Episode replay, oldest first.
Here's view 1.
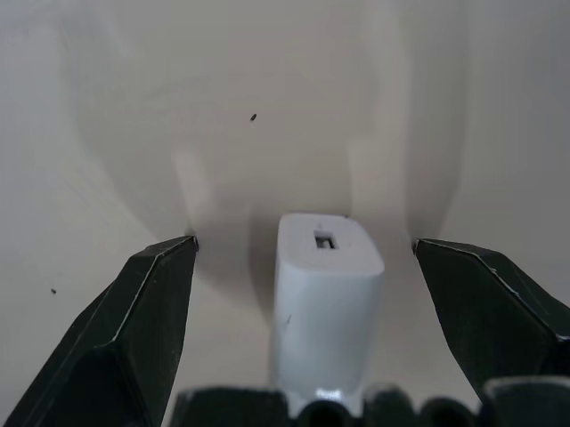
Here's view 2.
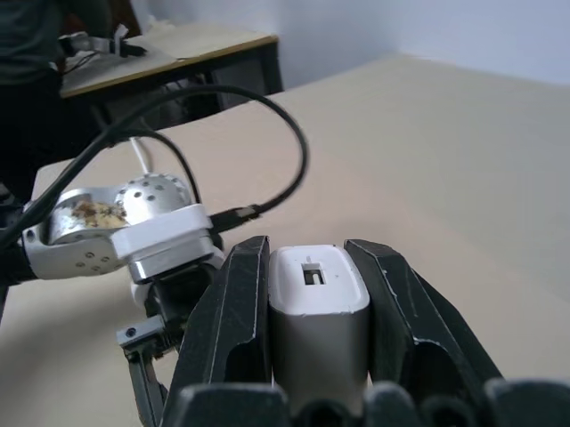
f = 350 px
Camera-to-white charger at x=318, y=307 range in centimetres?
Its depth is about 7.2 cm.
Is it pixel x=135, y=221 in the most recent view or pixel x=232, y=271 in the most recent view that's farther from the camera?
I think pixel x=135, y=221 in the most recent view.
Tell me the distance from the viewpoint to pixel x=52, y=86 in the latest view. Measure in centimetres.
Somewhere near 106.2 cm.
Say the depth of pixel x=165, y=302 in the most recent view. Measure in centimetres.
About 20.1 cm from the camera.
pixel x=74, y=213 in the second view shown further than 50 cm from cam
No.
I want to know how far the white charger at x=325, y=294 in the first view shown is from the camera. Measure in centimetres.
It's about 7.5 cm away.
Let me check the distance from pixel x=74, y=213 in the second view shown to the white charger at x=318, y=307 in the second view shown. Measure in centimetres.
Roughly 22.9 cm.
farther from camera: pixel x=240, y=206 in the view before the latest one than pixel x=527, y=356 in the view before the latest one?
Yes.
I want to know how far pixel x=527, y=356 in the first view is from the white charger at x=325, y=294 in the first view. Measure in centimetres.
About 3.8 cm.
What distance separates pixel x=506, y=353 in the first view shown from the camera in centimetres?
Approximately 6.7 cm.
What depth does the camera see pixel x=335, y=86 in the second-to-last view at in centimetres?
About 9.2 cm from the camera.
